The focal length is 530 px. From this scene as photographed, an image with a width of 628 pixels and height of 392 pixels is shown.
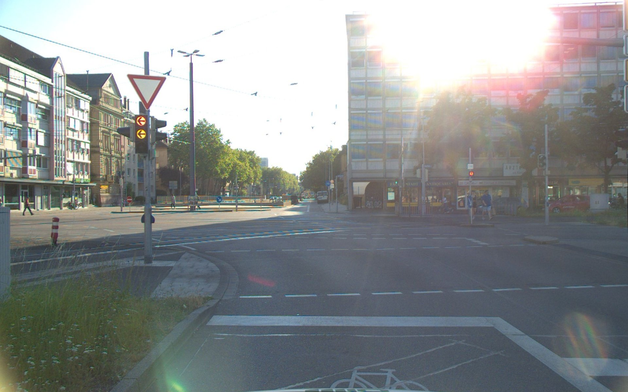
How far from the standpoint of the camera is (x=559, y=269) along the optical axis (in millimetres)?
10912

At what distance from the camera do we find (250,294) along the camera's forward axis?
8.20 metres

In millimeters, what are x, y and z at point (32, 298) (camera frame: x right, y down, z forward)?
(-2708, 950, 4985)

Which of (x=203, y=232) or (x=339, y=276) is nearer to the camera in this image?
(x=339, y=276)

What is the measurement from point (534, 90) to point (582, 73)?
16.0 feet

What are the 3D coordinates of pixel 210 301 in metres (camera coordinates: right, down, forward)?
(-1.54, 1.47, 7.48)

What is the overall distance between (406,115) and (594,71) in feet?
63.6

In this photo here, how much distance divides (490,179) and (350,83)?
17130 mm

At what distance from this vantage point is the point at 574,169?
5378cm

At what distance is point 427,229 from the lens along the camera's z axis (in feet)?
73.5

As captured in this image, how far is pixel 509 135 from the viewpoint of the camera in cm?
4798

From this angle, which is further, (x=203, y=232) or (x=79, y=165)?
(x=79, y=165)

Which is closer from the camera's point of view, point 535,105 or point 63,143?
point 535,105

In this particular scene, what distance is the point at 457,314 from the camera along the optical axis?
6.87m

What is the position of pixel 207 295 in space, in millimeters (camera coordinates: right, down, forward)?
(-1536, 1350, 7265)

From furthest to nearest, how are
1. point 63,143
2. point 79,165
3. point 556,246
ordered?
point 79,165
point 63,143
point 556,246

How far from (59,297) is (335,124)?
80.6 feet

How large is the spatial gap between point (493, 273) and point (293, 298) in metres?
4.53

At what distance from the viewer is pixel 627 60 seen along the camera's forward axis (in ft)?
41.5

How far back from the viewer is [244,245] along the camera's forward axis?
622 inches

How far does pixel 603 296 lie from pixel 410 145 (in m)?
37.7

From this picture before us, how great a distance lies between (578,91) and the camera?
176 feet

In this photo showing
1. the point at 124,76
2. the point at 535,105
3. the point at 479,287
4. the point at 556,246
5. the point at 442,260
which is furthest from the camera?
the point at 535,105
